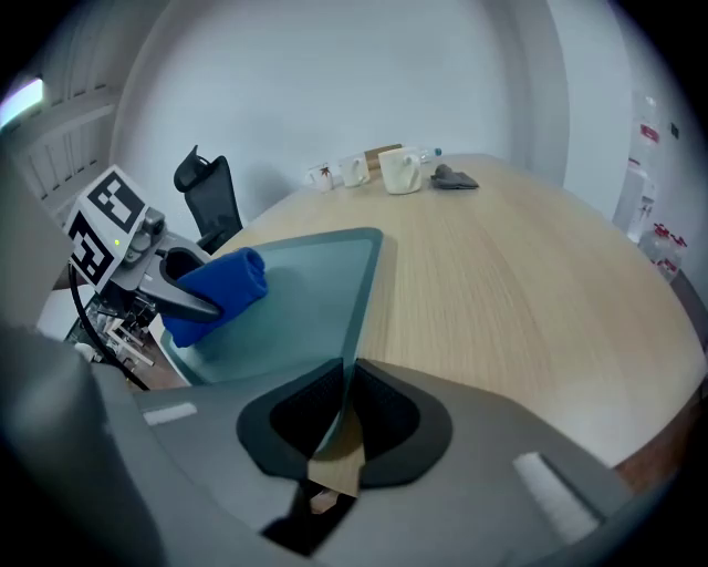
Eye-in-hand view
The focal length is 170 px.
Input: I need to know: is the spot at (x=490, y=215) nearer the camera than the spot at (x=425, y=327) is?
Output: No
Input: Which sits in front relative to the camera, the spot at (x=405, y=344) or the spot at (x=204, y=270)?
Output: The spot at (x=405, y=344)
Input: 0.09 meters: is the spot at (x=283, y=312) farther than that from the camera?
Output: Yes
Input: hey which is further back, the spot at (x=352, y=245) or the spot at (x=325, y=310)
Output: The spot at (x=352, y=245)
